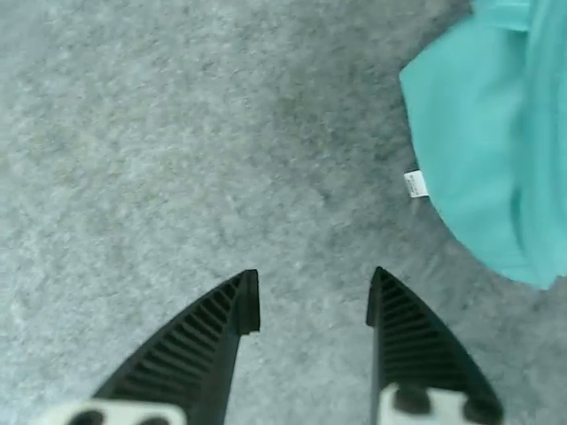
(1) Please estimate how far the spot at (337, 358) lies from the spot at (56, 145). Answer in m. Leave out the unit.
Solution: 0.212
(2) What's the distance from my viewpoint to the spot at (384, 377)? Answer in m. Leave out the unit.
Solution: 0.085
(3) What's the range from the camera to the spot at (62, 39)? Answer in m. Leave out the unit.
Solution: 0.242
